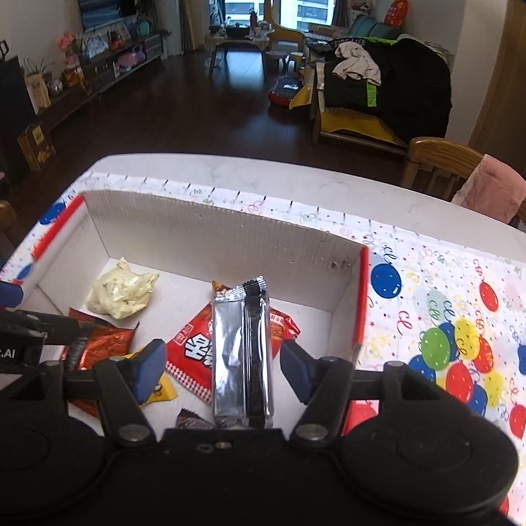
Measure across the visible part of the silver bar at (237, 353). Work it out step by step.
Real span ~ 4.8 cm
Edge pixels: (212, 354), (270, 352)
Span in the image = sqrt((270 - 212)**2 + (354 - 352)**2) = 58 px
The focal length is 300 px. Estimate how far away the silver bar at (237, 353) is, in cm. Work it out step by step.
Distance = focal length * real span / span in the image = 300 * 4.8 / 58 = 24.8 cm
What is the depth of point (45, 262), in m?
0.249
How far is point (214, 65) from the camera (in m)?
2.989
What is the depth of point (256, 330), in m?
0.241
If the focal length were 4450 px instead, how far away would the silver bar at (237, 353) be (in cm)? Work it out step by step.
Distance = focal length * real span / span in the image = 4450 * 4.8 / 58 = 368.3 cm
